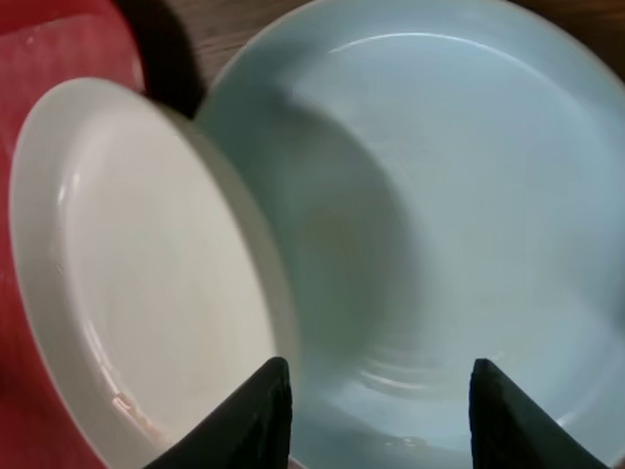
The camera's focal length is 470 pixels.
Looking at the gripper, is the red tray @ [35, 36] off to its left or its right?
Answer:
left
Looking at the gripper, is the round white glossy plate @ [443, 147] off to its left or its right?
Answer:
right
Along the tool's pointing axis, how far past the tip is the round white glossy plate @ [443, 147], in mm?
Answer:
84 mm
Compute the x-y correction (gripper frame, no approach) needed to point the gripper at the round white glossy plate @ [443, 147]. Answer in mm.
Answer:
right by 22 mm, up by 24 mm
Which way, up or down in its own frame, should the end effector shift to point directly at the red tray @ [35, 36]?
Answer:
up
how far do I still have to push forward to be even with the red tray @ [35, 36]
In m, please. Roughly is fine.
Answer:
0.17 m
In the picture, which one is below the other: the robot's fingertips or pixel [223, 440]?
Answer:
pixel [223, 440]
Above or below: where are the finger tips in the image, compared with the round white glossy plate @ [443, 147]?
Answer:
below
